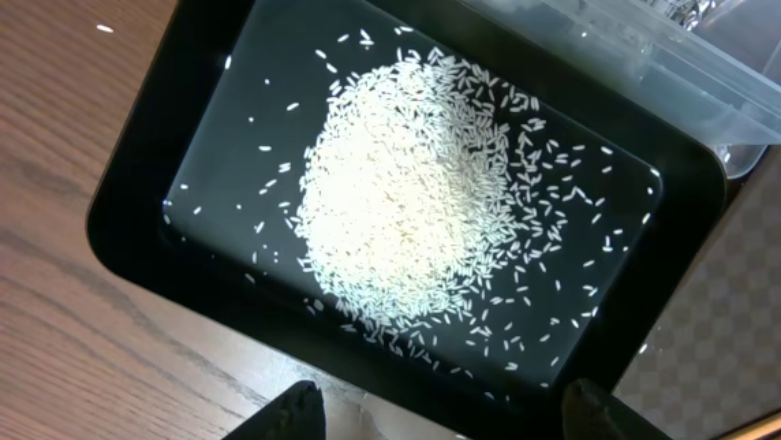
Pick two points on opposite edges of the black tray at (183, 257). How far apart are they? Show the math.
Actual span ~ 27.8 cm
Edge pixels: (149, 74), (660, 310)
Apparent span = sqrt((660 - 149)**2 + (310 - 74)**2) = 563 px
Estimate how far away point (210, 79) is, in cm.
23.3
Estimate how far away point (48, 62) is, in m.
0.234
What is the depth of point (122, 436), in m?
0.268
